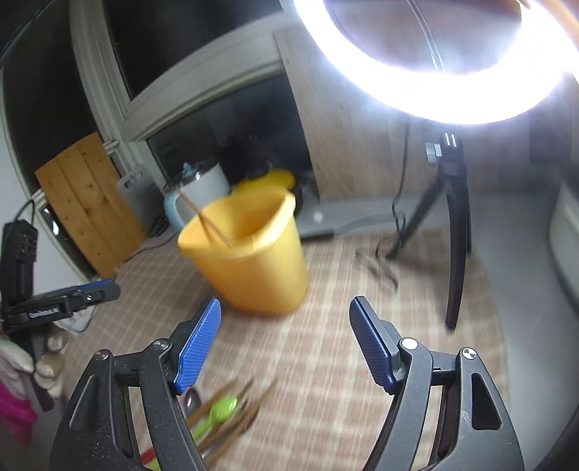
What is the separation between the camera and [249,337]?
282 mm

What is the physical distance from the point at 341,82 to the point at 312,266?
0.35 m

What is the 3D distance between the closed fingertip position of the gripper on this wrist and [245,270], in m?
0.11

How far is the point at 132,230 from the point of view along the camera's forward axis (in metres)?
0.64

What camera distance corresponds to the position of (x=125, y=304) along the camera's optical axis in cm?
42.3

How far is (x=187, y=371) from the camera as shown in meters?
0.07

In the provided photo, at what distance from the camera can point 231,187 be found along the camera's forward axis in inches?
27.57

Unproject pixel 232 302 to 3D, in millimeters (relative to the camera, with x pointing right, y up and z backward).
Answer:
(-76, -89, -310)

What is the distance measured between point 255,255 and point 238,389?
0.17m

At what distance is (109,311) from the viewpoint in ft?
1.38

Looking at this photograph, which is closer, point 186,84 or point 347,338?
point 347,338

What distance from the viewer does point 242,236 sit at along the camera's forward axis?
0.33 m

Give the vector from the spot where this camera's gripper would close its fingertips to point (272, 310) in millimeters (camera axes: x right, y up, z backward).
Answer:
(-18, -55, -154)

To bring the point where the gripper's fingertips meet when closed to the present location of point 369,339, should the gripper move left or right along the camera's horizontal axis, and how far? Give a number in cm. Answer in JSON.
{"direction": "right", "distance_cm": 3.4}

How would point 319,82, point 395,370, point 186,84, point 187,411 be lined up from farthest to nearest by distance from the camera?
1. point 186,84
2. point 319,82
3. point 187,411
4. point 395,370

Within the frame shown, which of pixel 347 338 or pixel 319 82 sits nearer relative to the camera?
pixel 347 338

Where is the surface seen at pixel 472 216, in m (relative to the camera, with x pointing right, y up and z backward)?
(0.346, 0.045, -0.304)

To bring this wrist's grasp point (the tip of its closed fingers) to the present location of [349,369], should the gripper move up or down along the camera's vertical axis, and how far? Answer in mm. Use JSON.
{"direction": "down", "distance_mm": 104}

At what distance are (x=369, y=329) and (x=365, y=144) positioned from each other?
40.2cm

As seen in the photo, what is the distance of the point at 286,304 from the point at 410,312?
0.16m

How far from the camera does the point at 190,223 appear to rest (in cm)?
28.3

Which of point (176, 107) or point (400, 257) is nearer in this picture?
point (400, 257)

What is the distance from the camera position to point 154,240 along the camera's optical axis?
0.64 metres

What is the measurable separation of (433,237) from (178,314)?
0.46m

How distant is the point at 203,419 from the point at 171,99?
0.70 metres

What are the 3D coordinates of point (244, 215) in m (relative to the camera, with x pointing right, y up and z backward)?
(-0.058, 0.036, -0.313)

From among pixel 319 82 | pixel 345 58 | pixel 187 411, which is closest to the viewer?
pixel 345 58
